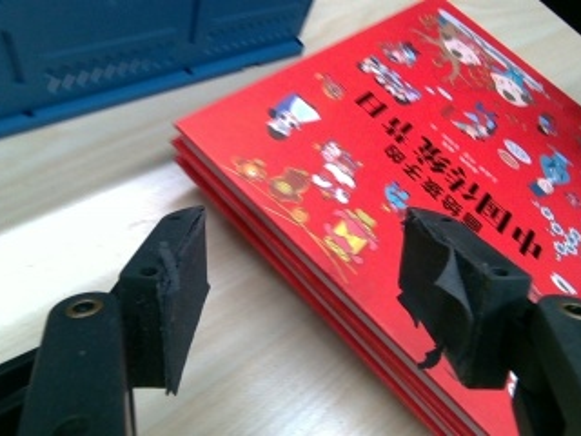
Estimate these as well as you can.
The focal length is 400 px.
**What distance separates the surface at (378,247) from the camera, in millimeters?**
156

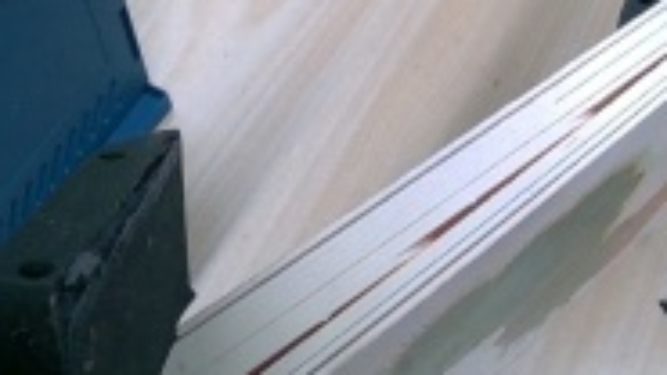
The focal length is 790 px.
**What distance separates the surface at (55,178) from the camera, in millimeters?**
231

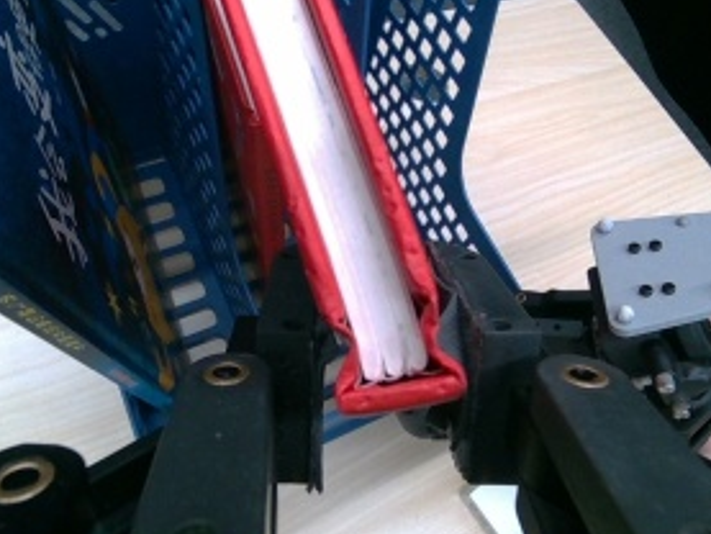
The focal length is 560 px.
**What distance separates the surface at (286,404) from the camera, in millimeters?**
81

